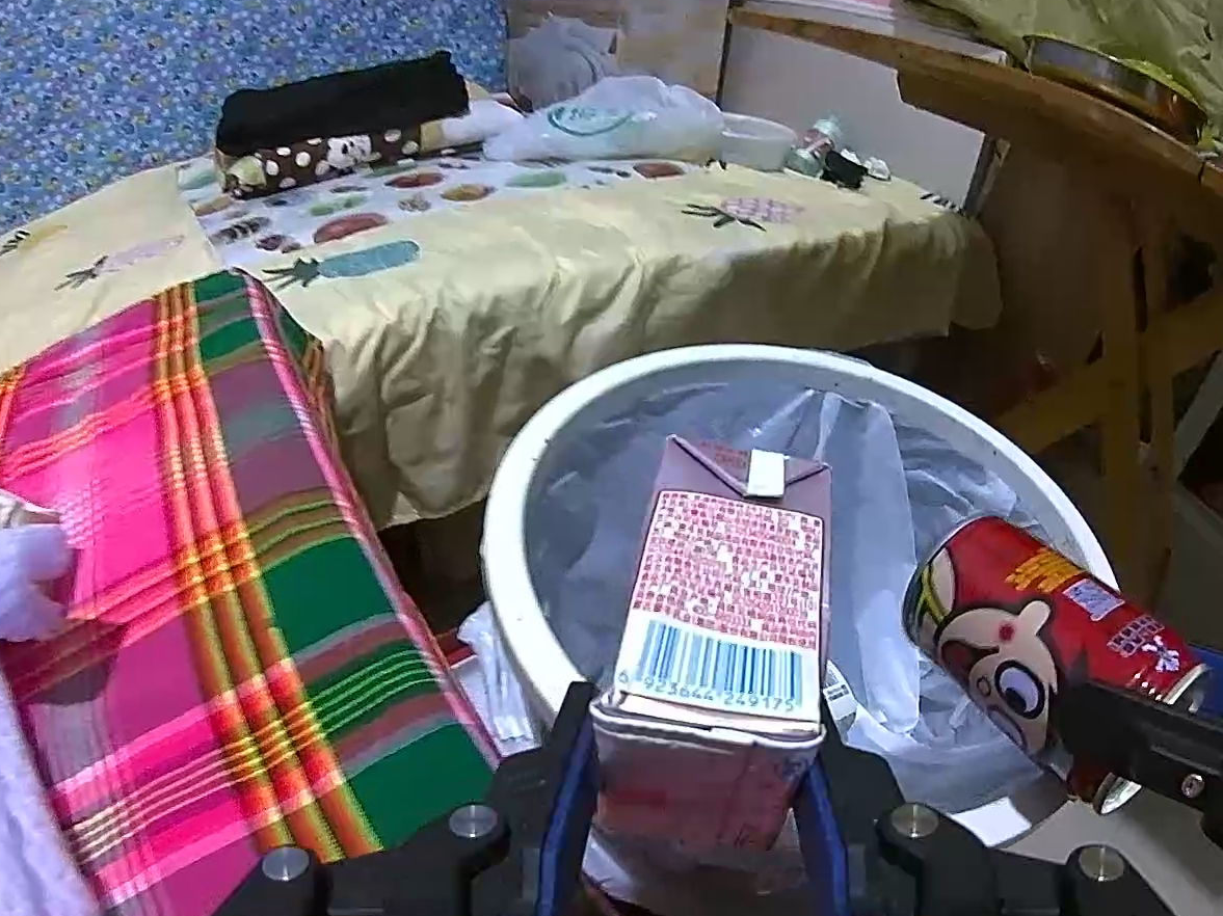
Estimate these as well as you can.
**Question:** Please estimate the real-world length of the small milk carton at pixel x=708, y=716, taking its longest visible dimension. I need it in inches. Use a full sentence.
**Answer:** The true length of the small milk carton at pixel x=708, y=716, not its pixel size, is 3.2 in.

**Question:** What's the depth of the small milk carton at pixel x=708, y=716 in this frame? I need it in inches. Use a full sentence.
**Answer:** The small milk carton at pixel x=708, y=716 is at a depth of 3.5 in.

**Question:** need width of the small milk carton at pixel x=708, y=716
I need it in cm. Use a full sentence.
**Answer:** A gripper closing on the small milk carton at pixel x=708, y=716 needs an opening of about 3.2 cm.

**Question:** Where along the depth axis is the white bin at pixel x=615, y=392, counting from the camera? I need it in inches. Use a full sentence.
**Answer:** The white bin at pixel x=615, y=392 sits 10.4 in from the camera.

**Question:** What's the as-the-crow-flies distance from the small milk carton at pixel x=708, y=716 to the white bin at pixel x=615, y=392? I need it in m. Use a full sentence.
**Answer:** The white bin at pixel x=615, y=392 lies at a distance from the small milk carton at pixel x=708, y=716 of about 0.197 m.

